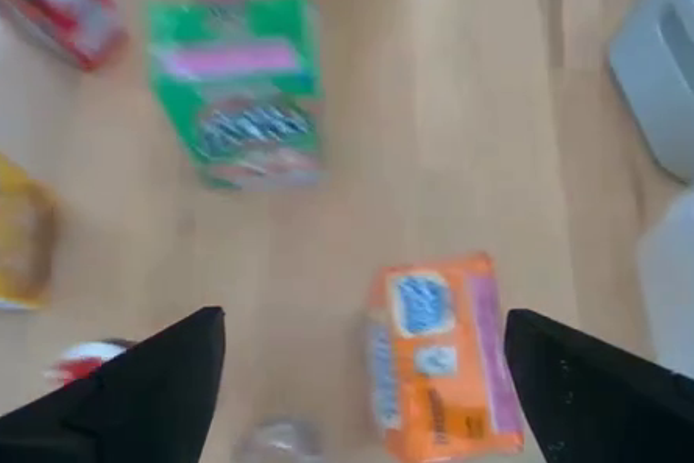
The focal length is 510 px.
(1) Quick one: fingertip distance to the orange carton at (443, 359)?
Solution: 7.3 centimetres
